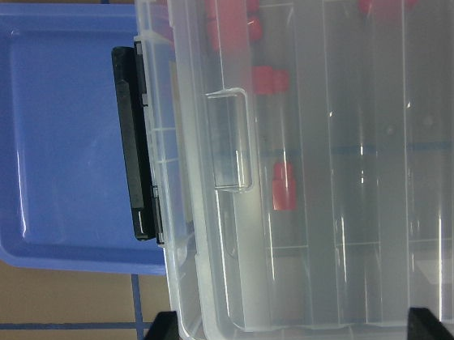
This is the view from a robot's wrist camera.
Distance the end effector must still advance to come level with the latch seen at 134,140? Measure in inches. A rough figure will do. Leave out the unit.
7
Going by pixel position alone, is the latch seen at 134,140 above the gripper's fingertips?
yes
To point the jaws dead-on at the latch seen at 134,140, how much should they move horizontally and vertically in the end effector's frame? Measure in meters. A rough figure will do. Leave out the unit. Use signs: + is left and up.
(0.13, 0.07)
